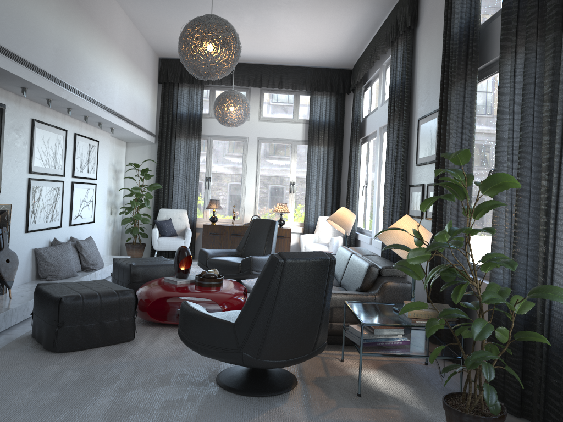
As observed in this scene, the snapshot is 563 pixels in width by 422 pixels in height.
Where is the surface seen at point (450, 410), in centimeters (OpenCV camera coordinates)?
(72, 94, 209)

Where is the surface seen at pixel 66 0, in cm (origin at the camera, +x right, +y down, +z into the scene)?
(-192, -171, 436)

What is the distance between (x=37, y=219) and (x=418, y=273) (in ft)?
12.9

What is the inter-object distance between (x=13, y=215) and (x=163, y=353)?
2136 millimetres

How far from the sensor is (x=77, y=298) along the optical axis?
10.6 ft

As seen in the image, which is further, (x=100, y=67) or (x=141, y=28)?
(x=141, y=28)

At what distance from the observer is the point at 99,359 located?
123 inches

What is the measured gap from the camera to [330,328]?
342 cm

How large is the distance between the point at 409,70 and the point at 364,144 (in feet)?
9.03

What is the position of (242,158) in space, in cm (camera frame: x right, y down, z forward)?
(-65, -55, 820)

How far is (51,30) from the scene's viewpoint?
408 cm

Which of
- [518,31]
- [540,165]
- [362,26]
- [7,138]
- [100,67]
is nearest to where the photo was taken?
[540,165]

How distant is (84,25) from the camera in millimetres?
4810

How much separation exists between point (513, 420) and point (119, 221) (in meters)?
6.73

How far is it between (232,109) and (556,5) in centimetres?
453

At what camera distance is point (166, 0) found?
18.5 ft

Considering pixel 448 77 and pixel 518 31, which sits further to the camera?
pixel 448 77

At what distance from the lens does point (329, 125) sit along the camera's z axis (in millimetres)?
8145

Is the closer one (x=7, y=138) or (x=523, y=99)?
(x=523, y=99)

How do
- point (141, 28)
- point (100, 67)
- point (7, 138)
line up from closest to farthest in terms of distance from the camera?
point (7, 138) → point (100, 67) → point (141, 28)

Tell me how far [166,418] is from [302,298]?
2.83 ft

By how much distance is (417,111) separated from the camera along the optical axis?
487 centimetres

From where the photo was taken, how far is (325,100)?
8.15m
